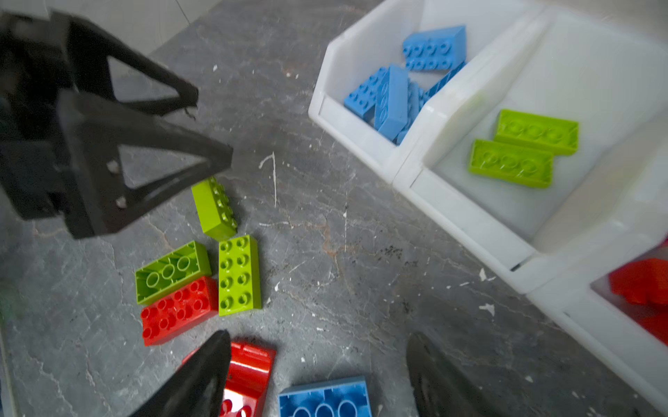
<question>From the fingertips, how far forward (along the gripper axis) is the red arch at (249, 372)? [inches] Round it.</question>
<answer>roughly 2 in</answer>
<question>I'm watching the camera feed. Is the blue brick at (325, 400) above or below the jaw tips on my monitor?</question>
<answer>below</answer>
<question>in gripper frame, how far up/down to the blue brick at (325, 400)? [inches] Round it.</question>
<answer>down 4 in</answer>
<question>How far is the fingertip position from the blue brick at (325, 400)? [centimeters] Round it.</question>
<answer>roughly 11 cm</answer>
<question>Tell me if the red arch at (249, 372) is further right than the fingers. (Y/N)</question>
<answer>N</answer>
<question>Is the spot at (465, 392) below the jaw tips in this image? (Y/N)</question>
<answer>Y</answer>
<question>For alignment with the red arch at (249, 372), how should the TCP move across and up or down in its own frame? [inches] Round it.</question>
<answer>left 2 in, down 4 in</answer>
